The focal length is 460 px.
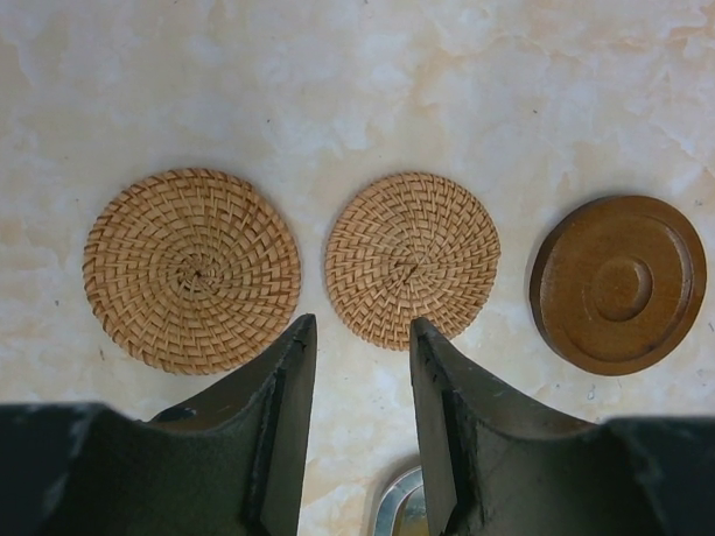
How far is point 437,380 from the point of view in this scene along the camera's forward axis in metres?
0.09

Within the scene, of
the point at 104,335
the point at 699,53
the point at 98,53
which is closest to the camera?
the point at 98,53

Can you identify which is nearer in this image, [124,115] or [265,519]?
[265,519]

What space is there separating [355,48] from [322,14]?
23 mm

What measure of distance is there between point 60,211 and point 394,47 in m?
0.19

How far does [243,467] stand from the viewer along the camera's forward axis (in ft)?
0.21

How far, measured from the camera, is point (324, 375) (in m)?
0.26

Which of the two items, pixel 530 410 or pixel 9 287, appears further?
pixel 9 287

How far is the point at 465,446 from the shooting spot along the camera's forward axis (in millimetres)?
67

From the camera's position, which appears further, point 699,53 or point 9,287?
point 699,53

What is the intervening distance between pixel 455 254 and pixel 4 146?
233 mm

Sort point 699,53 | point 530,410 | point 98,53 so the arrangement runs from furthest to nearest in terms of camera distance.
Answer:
point 699,53 → point 98,53 → point 530,410

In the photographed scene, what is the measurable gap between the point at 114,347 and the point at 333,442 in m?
0.13

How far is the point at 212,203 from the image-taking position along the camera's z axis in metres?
0.23

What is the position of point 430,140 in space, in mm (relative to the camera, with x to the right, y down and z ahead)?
(40, -69, 247)

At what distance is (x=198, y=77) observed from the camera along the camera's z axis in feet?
0.74

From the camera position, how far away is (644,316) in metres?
0.27

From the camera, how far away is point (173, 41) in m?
0.22

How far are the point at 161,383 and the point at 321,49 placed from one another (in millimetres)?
196

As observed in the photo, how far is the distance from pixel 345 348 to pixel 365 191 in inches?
3.49

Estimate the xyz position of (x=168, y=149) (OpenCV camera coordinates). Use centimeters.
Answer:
(-9.5, -6.0, 22.9)

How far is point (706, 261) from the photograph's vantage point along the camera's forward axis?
28.2 centimetres

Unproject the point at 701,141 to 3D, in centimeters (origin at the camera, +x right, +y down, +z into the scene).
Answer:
(20.7, -7.6, 27.0)
